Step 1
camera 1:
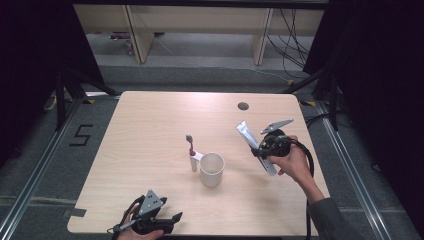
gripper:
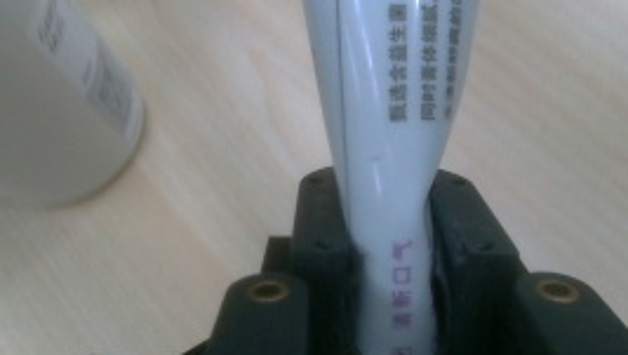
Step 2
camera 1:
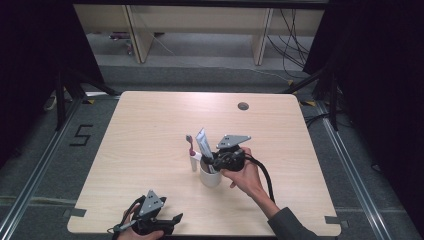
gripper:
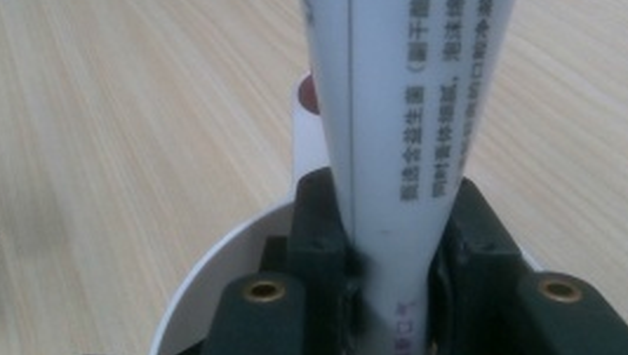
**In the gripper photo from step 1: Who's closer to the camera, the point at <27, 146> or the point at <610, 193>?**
the point at <27, 146>

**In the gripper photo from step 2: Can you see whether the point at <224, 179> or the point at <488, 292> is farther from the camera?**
the point at <224, 179>

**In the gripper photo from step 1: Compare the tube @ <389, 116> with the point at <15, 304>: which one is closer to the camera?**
the tube @ <389, 116>

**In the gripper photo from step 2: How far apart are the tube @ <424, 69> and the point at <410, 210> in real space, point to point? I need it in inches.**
around 0.9 inches

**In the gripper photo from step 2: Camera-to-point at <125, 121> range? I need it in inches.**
around 11.0 inches

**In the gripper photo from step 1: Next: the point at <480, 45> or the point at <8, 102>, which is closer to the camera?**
the point at <8, 102>

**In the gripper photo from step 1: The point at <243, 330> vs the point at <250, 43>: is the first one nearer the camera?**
yes

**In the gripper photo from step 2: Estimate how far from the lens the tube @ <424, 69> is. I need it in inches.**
around 2.3 inches

